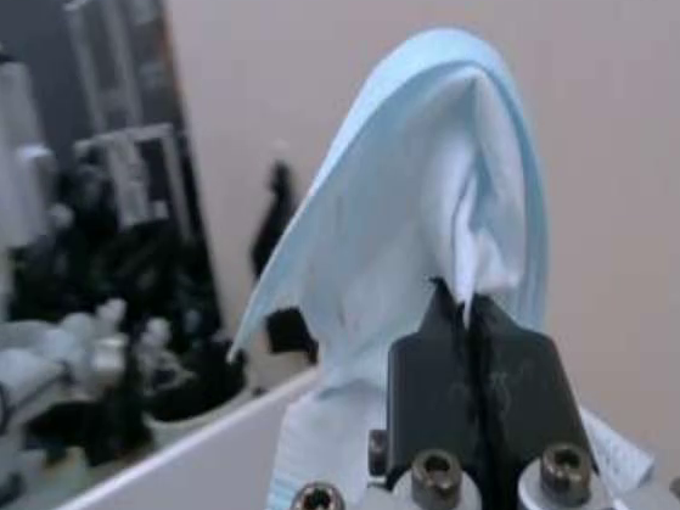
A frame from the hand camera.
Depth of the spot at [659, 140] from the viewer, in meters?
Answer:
0.733 meters
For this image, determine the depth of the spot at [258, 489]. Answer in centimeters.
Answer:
83.5 centimeters
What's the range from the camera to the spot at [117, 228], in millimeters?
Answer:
1986 millimeters
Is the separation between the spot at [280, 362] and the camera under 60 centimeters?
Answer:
no
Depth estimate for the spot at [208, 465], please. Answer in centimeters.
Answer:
80.0 centimeters
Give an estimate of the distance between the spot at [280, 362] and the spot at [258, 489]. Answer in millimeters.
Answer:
564 millimeters
